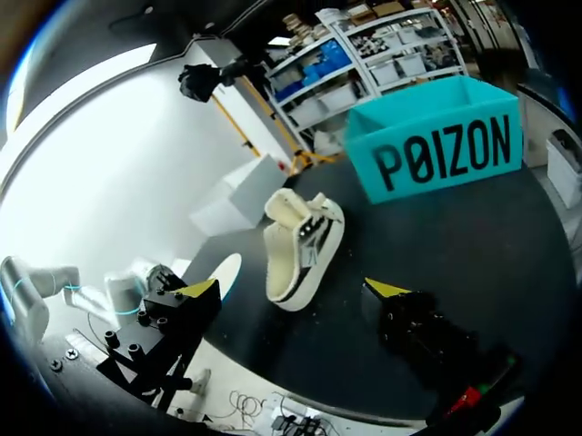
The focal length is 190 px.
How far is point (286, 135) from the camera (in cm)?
220.3
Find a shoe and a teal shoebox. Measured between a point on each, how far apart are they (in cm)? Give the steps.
Shoe: pixel (306, 232), depth ≈ 33.1 cm
Teal shoebox: pixel (433, 135), depth ≈ 23.8 cm
Difference across the image ≈ 26.9 cm
Depth difference = 33.1 - 23.8 = 9.3 cm
Straight-line distance = √(difference across the image² + depth difference²) = √(26.9² + 9.3²) = 28.5 cm
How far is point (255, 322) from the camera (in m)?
0.341
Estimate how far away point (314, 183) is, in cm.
63.3
